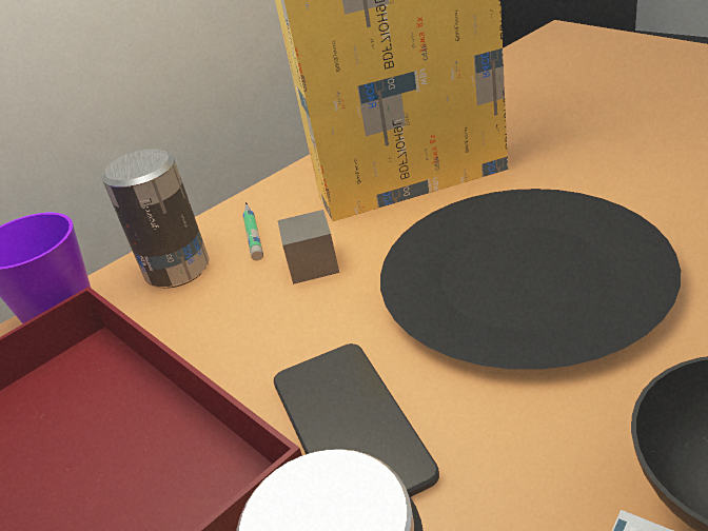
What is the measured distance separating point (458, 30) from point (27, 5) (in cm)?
46.4

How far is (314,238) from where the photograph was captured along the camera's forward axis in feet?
2.195

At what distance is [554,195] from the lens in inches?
28.25

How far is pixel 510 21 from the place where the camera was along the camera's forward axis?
6.495ft

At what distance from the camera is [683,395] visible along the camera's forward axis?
46.9cm

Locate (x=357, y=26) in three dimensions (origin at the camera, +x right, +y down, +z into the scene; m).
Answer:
(0.004, -0.219, 0.666)

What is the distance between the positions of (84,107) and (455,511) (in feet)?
2.167

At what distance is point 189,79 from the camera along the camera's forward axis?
95.4 centimetres

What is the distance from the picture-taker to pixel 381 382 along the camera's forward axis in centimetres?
55.7

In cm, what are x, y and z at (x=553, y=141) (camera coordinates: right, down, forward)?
(23.3, -14.4, 83.4)

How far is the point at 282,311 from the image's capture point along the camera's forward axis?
66.3cm

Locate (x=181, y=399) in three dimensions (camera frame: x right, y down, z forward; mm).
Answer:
(-137, 107, 588)

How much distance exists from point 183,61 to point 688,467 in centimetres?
75.8

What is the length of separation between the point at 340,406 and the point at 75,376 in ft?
0.801

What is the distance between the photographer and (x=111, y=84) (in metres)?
0.889

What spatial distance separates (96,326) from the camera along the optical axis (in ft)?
2.222

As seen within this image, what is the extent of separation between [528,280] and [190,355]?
0.302 m
